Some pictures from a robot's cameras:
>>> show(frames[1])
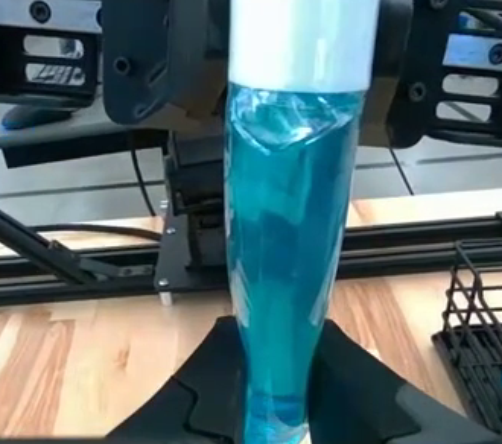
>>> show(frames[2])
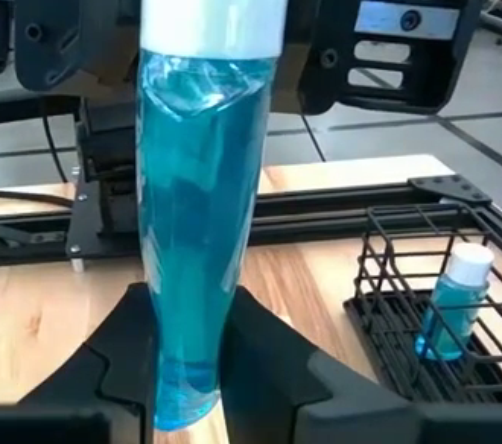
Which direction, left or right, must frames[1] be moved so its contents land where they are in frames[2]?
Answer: left
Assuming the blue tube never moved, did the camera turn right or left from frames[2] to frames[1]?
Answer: left
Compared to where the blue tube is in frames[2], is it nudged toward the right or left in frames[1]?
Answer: right
